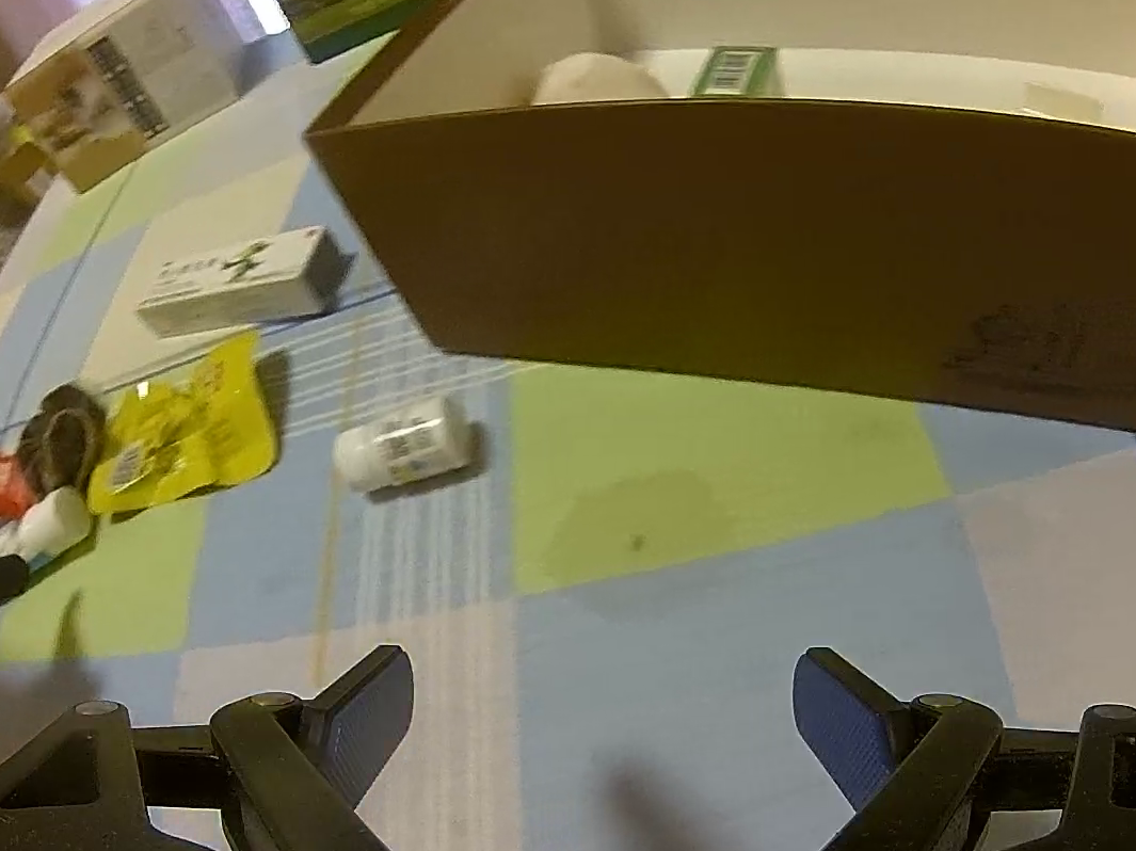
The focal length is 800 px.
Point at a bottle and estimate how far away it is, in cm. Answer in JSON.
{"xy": [419, 442], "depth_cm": 28.3}
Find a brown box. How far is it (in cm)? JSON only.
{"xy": [1059, 167], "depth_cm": 16.4}
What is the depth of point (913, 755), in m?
0.079
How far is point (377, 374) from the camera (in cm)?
34.5
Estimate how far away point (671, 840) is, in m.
0.208
